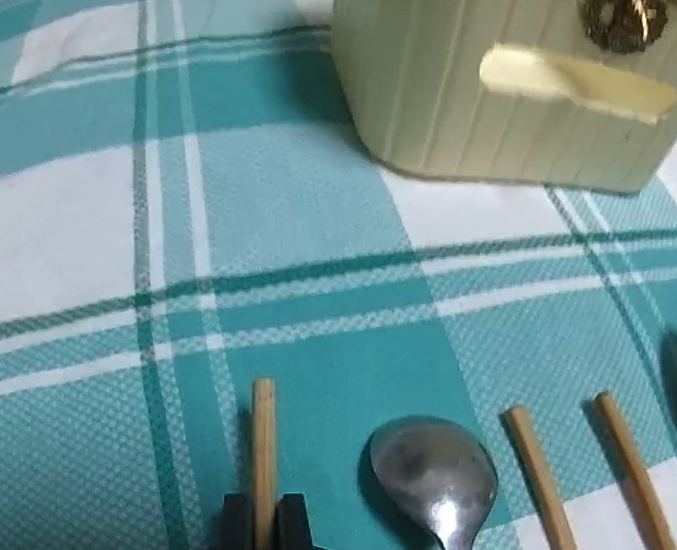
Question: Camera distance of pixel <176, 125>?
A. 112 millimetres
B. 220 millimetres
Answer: B.

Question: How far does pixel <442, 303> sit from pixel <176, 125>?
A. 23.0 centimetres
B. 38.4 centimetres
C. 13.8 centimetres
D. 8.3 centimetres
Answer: C.

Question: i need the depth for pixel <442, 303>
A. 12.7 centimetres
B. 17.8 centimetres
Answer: B.

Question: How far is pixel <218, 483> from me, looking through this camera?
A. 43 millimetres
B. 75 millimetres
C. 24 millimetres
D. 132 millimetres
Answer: D.

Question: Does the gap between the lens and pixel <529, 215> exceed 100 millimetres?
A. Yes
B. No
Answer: A.

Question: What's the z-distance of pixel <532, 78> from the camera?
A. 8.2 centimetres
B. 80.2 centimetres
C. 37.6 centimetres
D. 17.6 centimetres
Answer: D.

